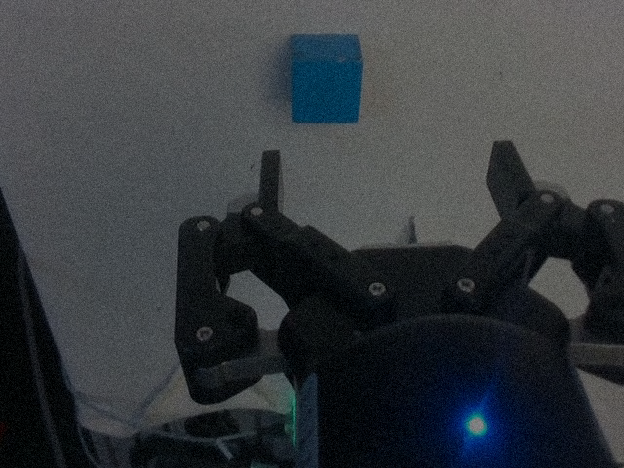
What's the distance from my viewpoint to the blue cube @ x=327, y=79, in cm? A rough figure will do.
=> 42 cm.
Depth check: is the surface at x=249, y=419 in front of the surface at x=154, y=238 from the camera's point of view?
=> No.
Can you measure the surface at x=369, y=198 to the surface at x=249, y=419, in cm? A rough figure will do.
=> 35 cm.
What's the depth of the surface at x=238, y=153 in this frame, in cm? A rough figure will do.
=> 52 cm.
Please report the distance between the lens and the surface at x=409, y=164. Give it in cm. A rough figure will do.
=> 53 cm.
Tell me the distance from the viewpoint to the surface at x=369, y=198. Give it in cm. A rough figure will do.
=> 55 cm.
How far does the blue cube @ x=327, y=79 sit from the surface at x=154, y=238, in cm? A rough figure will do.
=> 25 cm.
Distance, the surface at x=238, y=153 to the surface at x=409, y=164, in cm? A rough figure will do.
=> 15 cm.
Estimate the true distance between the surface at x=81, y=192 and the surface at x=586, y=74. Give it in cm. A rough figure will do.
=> 44 cm.
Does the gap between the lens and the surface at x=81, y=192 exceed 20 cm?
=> Yes.
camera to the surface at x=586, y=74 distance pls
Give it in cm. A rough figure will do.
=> 48 cm.
